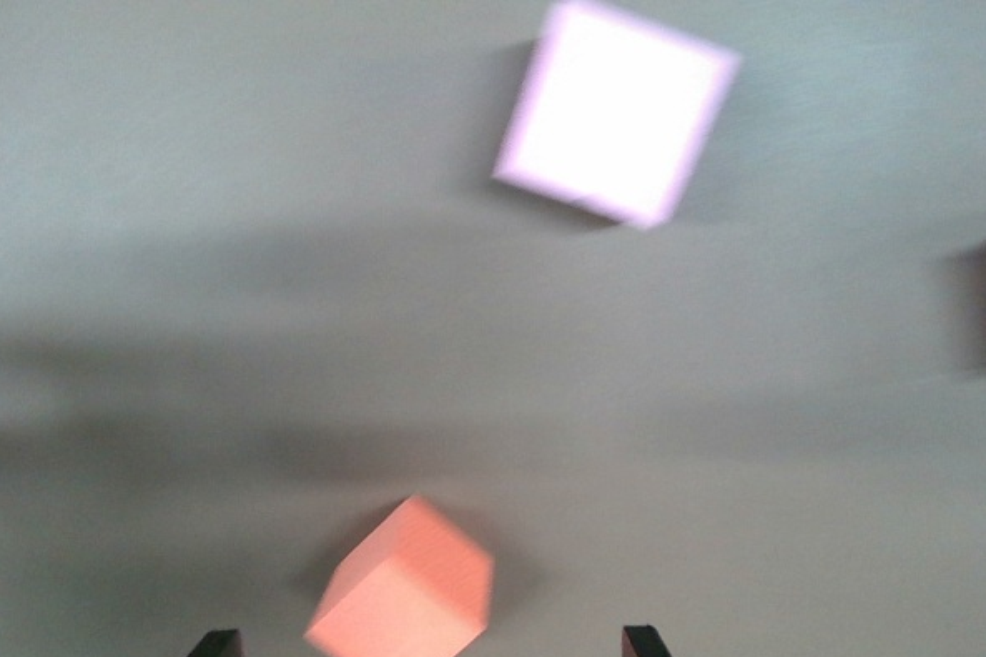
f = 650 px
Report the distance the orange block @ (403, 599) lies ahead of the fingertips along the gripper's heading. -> Approximately 13.3 cm.
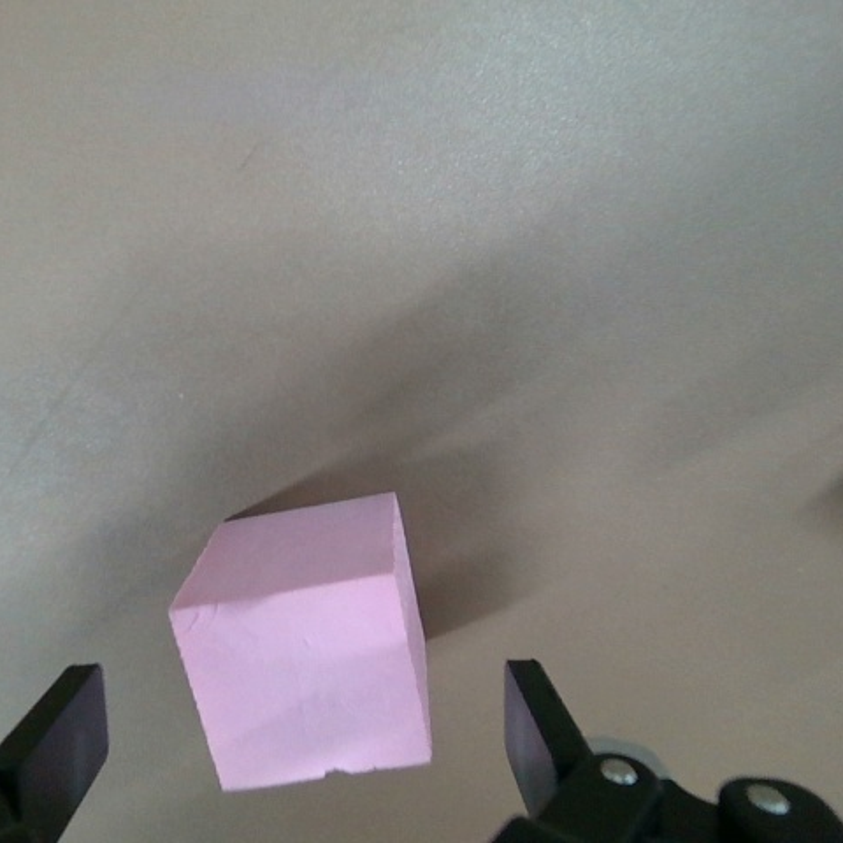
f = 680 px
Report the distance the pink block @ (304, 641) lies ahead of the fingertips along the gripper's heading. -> Approximately 1.0 cm.
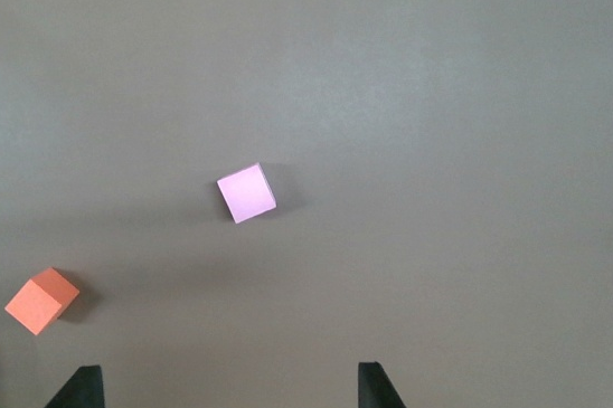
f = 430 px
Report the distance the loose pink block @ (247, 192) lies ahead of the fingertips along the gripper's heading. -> Approximately 42.2 cm.
